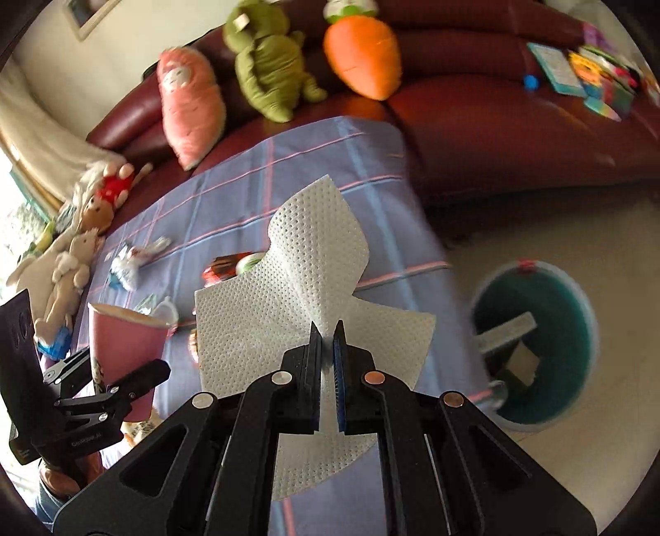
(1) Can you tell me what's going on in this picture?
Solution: A black gripper holds a textured white sheet over a cloth-covered table, with soft toys on a sofa behind it, a bin on the floor and another gripper holding a cup at the left.
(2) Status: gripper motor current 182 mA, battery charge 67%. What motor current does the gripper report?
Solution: 182 mA
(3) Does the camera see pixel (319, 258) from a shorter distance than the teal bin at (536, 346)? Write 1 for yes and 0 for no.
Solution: 1
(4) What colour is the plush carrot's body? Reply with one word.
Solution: Orange
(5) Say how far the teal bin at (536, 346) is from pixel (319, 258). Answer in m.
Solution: 0.454 m.
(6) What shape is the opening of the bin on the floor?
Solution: Round, like a circle
